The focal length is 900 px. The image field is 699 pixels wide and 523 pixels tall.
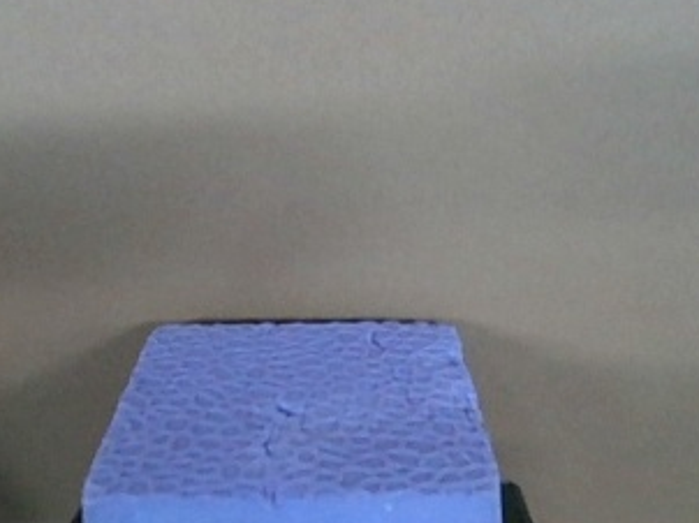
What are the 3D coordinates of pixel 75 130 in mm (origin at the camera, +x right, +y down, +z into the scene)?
(-52, -25, 171)

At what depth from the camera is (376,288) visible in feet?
0.586

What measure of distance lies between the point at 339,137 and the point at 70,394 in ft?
0.254

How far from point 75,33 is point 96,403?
2.97 inches

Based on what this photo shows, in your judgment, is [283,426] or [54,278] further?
[54,278]

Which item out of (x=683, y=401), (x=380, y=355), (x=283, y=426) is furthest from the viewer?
(x=683, y=401)

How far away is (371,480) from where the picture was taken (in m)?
0.132

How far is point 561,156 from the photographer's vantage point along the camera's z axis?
0.171 metres

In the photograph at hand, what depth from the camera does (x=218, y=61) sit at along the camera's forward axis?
0.166m

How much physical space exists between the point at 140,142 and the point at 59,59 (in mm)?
21

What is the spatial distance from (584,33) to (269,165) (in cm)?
6.4

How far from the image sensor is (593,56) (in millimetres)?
166

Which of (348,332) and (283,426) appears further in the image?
(348,332)

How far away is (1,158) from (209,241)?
43 millimetres

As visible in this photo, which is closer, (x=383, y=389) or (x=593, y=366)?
(x=383, y=389)

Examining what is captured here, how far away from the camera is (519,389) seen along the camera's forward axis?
0.186 m

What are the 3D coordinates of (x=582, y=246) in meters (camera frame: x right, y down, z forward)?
(0.046, -0.003, 0.176)

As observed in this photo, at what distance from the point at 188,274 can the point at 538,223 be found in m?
0.069

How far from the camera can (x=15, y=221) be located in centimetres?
17.6

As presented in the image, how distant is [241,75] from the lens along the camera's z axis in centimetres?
16.6

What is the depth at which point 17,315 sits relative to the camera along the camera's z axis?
182 millimetres

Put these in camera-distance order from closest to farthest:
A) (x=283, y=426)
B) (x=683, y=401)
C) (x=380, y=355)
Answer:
1. (x=283, y=426)
2. (x=380, y=355)
3. (x=683, y=401)

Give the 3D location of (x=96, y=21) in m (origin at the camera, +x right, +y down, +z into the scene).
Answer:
(-0.047, -0.045, 0.165)
